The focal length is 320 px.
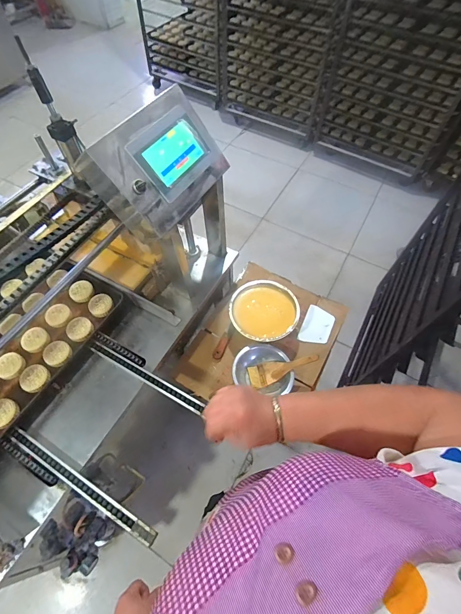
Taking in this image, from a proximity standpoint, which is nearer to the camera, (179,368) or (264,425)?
(264,425)

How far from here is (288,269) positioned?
2097 millimetres

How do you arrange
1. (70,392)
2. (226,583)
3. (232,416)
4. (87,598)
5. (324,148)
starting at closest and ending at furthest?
(226,583) < (232,416) < (70,392) < (87,598) < (324,148)

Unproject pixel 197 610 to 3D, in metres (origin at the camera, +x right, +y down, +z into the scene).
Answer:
(-0.026, 0.239, 0.248)

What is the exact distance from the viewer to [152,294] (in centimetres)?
100.0

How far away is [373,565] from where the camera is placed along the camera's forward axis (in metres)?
0.217

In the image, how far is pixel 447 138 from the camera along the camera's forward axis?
2.070 m

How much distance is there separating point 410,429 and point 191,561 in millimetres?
282

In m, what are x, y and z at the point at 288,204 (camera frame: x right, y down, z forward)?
(0.469, -0.837, 2.558)

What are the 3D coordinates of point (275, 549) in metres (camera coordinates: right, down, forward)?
(0.036, 0.196, 0.255)

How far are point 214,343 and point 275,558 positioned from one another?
0.838 meters

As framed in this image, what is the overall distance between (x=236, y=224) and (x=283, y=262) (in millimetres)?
400

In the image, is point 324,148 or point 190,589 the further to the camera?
point 324,148

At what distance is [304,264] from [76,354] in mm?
1524

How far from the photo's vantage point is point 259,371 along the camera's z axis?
1010 mm

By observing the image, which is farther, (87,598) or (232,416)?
(87,598)

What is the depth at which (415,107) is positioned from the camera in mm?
2032

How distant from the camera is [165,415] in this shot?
1399 millimetres

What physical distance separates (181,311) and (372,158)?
222.8 centimetres

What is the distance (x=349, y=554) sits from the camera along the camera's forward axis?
230 mm

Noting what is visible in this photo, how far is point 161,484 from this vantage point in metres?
1.307

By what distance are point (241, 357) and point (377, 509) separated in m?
0.754

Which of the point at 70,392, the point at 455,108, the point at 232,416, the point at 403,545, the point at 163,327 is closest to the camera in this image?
the point at 403,545
